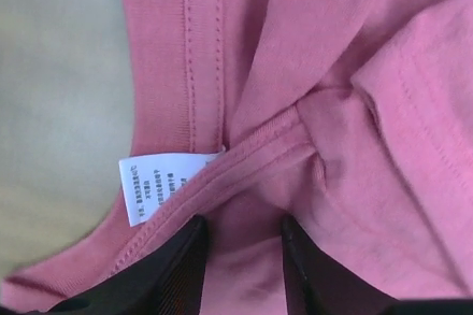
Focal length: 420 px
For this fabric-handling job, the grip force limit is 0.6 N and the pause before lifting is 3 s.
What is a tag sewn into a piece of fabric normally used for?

It normally gives information such as care instructions, material or size.

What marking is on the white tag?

Small dark printed characters

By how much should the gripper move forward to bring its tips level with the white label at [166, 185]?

about 1.0 cm

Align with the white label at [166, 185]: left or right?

left

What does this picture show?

A close-up of pink fabric with stitched seams and a small white tag, with two dark gripper fingers at the bottom edge.

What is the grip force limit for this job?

The grip force limit is 0.6 N.

